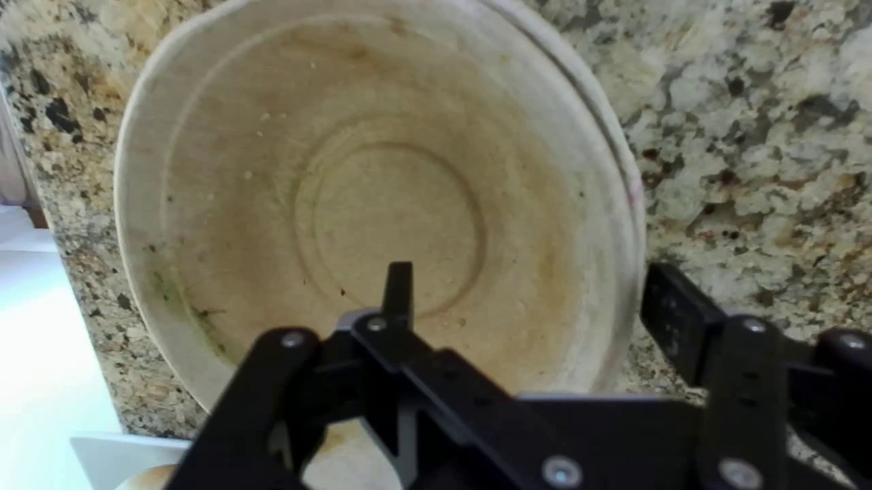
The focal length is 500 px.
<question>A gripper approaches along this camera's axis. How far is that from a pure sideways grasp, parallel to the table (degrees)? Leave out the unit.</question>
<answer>64</answer>
